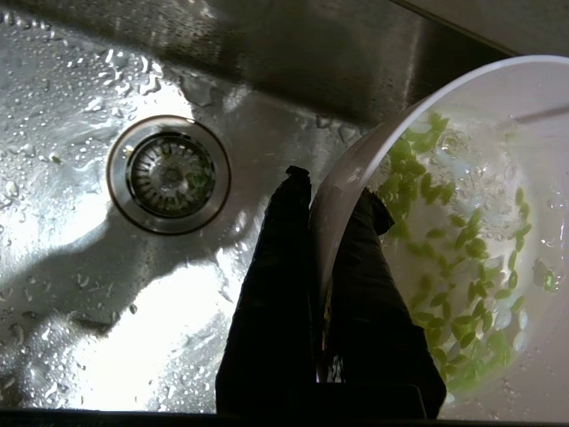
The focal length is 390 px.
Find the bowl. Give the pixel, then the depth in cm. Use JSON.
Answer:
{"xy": [560, 196], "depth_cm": 17.9}

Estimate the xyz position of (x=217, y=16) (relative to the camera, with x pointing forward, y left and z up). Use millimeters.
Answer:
(301, 52, 151)

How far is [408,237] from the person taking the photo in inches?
6.72

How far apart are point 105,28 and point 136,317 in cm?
28.3

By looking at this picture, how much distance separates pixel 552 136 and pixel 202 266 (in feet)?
1.077

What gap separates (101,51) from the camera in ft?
1.238

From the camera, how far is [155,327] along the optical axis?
40.4cm

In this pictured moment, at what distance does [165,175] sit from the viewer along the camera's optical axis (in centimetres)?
40.4

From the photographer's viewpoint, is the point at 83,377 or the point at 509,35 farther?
the point at 83,377

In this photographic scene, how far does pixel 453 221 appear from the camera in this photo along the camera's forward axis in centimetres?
17.2

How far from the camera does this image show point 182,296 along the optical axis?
0.410m

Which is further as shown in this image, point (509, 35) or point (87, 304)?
point (87, 304)

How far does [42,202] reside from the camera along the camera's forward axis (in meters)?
0.368

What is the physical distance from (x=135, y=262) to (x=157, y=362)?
11.0cm

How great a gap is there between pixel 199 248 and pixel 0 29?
0.888 feet

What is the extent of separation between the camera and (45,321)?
0.374 meters

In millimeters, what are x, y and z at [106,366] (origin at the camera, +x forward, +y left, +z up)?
(393, 183, -157)
